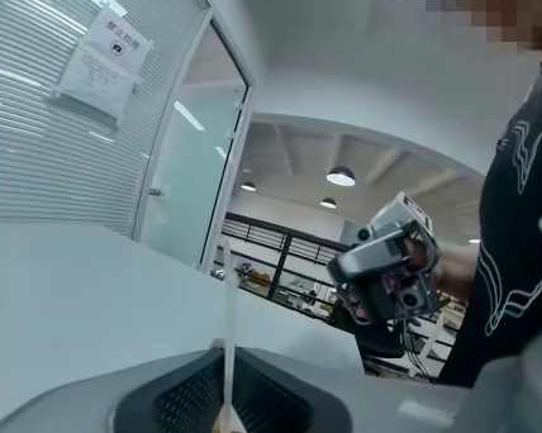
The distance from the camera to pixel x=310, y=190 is 583.0 cm.
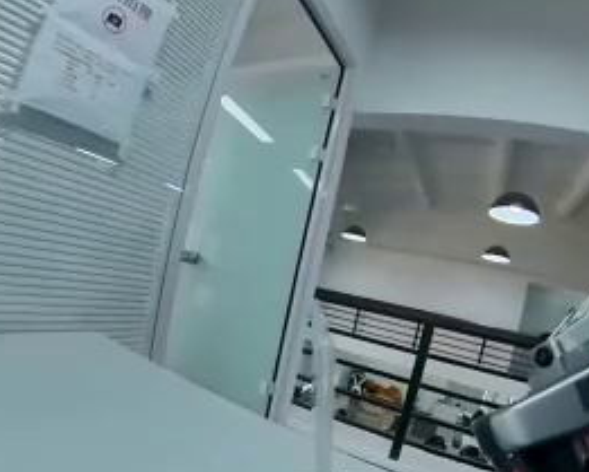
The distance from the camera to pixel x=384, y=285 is 560.2 cm.
